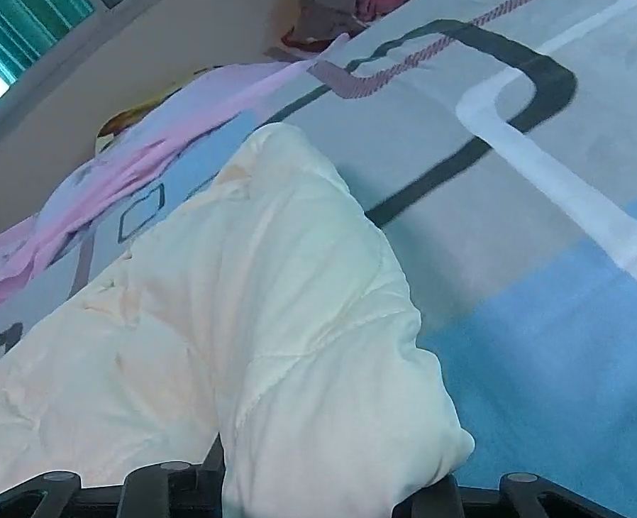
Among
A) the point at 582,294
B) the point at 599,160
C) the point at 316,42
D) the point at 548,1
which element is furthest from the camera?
the point at 316,42

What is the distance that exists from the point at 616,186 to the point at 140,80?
1.726 metres

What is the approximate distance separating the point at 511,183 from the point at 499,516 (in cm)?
22.5

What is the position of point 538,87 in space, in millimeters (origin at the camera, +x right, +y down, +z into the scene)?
(147, -117, 322)

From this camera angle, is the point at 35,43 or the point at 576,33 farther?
the point at 35,43

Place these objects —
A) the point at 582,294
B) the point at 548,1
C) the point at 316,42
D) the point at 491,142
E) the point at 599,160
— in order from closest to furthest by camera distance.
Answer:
the point at 582,294 < the point at 599,160 < the point at 491,142 < the point at 548,1 < the point at 316,42

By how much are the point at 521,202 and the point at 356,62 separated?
0.945ft

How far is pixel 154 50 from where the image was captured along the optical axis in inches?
64.99

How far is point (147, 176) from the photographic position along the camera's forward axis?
0.684 meters

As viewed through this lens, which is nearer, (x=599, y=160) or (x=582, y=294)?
(x=582, y=294)

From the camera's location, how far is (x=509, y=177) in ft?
0.915

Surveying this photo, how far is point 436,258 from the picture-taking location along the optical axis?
10.51 inches

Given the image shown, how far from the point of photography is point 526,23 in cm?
38.8

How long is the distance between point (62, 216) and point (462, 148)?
2.004 feet

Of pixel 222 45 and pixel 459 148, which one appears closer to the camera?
pixel 459 148

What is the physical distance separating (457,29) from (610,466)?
0.399 m

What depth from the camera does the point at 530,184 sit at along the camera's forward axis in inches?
10.51

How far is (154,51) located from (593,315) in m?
1.763

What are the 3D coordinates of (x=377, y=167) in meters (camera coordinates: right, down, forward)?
(0.039, -0.062, 0.350)

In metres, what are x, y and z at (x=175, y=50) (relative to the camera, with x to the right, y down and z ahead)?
(-0.475, -0.723, 1.673)

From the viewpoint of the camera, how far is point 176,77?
5.594ft

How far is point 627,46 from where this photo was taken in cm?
30.2

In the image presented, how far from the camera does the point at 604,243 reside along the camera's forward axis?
0.218 meters
